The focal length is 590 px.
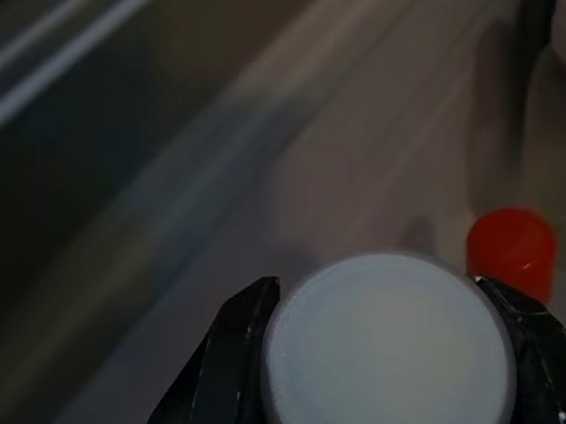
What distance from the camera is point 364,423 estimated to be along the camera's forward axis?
7.4cm

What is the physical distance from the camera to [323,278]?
87 mm

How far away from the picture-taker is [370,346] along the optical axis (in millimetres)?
80

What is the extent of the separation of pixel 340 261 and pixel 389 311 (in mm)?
11

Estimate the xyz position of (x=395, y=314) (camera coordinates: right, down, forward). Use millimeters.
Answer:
(16, 15, 82)

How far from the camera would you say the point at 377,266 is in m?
0.088

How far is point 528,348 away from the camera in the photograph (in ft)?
0.264

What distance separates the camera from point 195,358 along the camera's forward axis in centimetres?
8.2

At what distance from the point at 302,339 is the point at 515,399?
30 mm

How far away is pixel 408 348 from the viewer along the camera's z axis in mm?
79

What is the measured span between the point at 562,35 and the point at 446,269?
173mm

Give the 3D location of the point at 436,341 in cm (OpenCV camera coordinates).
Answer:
(2.1, 1.8, 7.9)

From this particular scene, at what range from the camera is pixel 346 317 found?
8.3cm

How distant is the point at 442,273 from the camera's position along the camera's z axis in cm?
8.6

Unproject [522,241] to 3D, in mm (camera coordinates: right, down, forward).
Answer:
(90, 11, 212)
